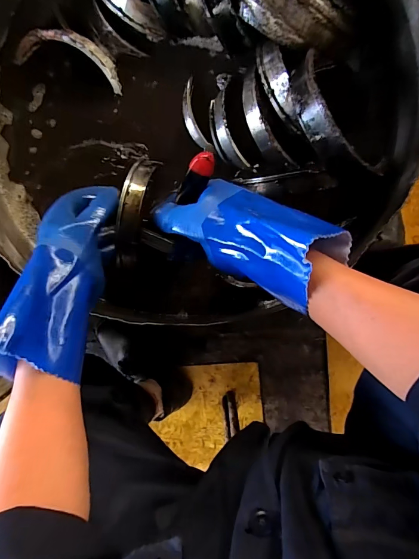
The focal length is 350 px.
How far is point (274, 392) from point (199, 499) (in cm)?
48.2

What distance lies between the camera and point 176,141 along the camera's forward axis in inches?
19.42

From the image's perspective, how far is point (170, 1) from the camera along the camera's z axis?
0.44 meters

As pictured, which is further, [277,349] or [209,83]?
[277,349]

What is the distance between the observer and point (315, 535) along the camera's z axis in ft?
0.80

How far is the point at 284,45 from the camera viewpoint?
1.406 feet

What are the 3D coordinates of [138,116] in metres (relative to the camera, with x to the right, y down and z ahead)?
(-0.102, -0.233, 0.498)

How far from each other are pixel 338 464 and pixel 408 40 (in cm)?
47.2

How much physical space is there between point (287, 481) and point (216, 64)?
50.6 centimetres

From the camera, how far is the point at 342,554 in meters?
0.22

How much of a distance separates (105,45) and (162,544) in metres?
0.58

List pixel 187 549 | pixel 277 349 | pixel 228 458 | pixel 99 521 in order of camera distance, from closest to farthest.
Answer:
1. pixel 187 549
2. pixel 99 521
3. pixel 228 458
4. pixel 277 349

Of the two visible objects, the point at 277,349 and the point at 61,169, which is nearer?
the point at 61,169

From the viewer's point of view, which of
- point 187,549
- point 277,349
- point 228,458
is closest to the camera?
point 187,549

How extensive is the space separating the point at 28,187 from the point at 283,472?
505mm

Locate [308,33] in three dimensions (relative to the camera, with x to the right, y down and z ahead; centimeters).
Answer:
(11.6, -29.0, 41.0)

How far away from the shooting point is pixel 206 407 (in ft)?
2.79

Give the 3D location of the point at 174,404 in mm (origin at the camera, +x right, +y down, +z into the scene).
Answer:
(-78, 279, 777)

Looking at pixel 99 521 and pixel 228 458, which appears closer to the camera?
pixel 99 521

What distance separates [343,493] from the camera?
25.4 cm

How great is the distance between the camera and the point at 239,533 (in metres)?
0.26

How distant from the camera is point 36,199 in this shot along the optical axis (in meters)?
0.52

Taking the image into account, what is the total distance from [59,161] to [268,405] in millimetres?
674
